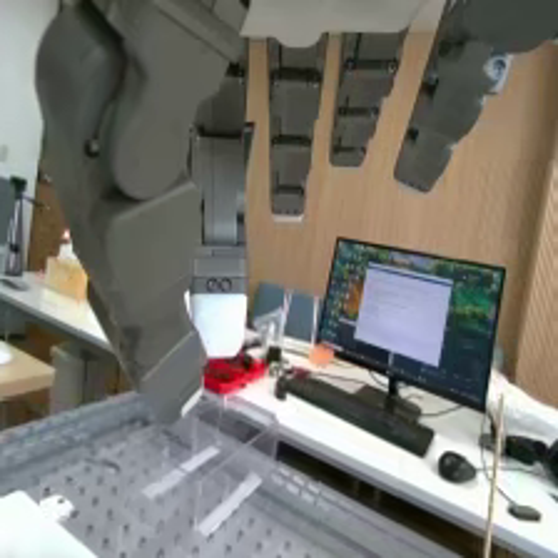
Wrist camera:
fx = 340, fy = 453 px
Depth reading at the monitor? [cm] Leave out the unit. 105.7
